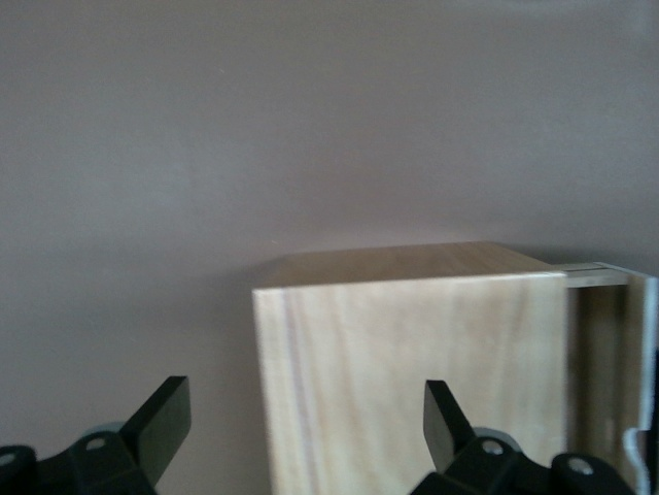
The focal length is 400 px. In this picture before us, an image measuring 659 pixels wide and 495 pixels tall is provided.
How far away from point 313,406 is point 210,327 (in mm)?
272

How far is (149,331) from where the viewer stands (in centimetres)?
57.8

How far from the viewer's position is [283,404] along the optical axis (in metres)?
0.353

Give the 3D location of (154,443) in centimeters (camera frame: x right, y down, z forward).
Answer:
(-5.5, 5.9, 12.2)

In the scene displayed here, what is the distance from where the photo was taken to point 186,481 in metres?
0.608

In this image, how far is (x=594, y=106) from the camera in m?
0.497

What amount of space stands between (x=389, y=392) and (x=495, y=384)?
0.090 meters

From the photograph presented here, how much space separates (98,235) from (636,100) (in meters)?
0.734

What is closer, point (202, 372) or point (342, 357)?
point (342, 357)

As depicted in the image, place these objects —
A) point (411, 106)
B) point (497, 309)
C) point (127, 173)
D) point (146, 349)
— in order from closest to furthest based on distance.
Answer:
1. point (497, 309)
2. point (411, 106)
3. point (127, 173)
4. point (146, 349)

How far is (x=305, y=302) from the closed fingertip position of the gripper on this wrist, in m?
0.176

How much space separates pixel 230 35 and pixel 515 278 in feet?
1.489

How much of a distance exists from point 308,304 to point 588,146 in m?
0.424

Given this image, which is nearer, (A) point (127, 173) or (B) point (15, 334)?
(A) point (127, 173)

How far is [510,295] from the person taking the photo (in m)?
0.325

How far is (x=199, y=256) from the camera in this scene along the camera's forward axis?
55.7 centimetres

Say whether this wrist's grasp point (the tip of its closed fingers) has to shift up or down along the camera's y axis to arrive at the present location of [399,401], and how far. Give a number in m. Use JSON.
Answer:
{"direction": "down", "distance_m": 0.067}

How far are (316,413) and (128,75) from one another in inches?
19.30

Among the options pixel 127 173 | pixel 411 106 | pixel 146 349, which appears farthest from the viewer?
pixel 146 349

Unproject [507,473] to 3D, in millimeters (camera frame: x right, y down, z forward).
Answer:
(42, 54, 96)

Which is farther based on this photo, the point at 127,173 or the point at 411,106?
the point at 127,173

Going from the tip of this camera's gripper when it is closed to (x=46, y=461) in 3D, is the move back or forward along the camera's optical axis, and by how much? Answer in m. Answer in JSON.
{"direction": "back", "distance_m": 0.060}

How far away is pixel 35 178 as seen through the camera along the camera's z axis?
55.7 centimetres

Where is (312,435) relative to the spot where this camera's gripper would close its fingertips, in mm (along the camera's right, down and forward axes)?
(-8, 102, 191)

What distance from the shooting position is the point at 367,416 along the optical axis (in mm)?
349

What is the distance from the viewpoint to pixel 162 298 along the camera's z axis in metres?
0.569

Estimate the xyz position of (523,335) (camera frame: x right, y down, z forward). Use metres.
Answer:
(0.158, 0.069, 0.329)
